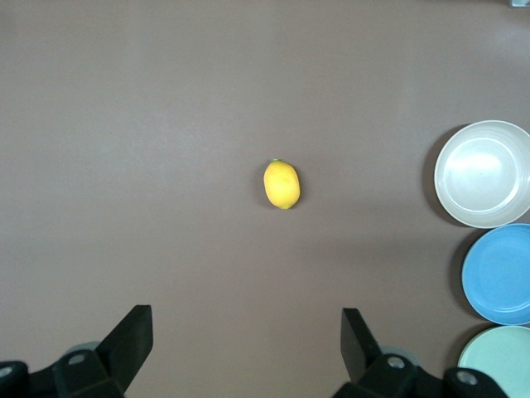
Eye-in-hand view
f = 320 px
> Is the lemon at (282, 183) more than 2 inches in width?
yes
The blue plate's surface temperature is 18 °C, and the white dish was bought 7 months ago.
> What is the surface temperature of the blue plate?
The blue plate's surface temperature is 18 °C.
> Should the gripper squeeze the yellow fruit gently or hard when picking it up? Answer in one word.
Gently
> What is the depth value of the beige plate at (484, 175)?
approximately 23.4 inches
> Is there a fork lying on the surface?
No, there is no fork in view.
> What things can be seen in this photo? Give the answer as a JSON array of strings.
["lemon", "white plate", "blue plate", "mint green plate", "black gripper fingers"]
